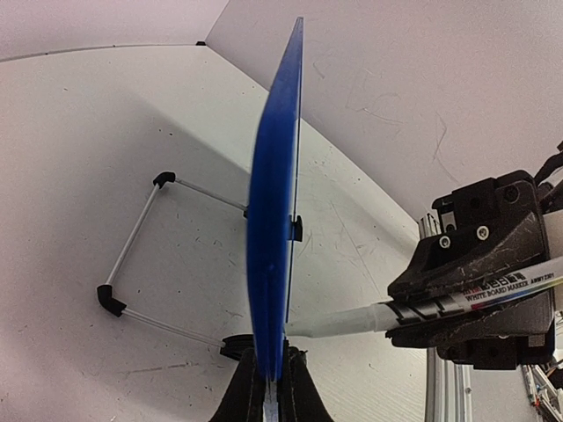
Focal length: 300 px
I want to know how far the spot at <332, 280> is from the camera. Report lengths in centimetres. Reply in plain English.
From the lens, the spot at <332, 280> is about 35.0 cm away.
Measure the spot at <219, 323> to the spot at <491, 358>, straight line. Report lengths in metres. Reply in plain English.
Between the spot at <219, 323> and the spot at <491, 358>, the distance is 0.198 m.
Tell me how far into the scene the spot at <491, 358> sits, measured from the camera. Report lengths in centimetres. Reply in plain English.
The depth of the spot at <491, 358> is 11.6 cm.
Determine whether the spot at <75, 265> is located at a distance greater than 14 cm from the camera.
Yes.
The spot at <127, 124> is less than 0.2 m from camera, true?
No.
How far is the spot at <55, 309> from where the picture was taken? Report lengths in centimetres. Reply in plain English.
The range from the camera to the spot at <55, 309> is 15.8 cm.
